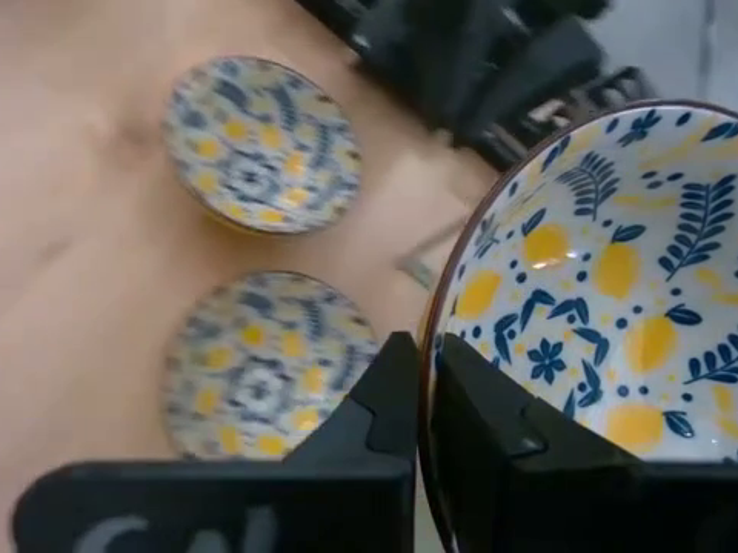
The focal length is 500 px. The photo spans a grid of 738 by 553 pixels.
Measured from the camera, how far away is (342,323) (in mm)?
302

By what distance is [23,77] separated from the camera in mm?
298

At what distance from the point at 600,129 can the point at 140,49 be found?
1.080 feet

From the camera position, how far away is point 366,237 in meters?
0.388

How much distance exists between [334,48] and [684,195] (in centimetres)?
35.4

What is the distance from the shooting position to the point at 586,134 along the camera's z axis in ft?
0.405

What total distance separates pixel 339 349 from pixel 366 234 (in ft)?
0.371

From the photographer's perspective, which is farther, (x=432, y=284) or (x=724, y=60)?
(x=724, y=60)

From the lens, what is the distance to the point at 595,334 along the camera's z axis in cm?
15.4

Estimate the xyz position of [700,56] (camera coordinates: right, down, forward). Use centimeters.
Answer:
(203.9, -135.7, 302.6)

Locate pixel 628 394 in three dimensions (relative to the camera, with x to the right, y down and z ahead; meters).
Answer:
(0.080, 0.036, 0.153)

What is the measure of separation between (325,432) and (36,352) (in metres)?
0.264

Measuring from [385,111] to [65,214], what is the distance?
0.268 meters

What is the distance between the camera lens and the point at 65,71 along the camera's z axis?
0.311 meters

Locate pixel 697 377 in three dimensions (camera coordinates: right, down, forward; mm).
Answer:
(102, 31, 153)

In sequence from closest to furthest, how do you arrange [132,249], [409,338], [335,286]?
[409,338] → [132,249] → [335,286]

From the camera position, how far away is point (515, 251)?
14.0 cm

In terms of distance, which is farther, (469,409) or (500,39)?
(500,39)

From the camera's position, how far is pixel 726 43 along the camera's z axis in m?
3.190

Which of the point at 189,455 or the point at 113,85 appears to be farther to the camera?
the point at 113,85

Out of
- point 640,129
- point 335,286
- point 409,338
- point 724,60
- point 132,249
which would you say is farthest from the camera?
point 724,60

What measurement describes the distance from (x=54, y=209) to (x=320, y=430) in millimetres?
291

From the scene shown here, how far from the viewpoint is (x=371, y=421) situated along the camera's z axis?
0.212ft
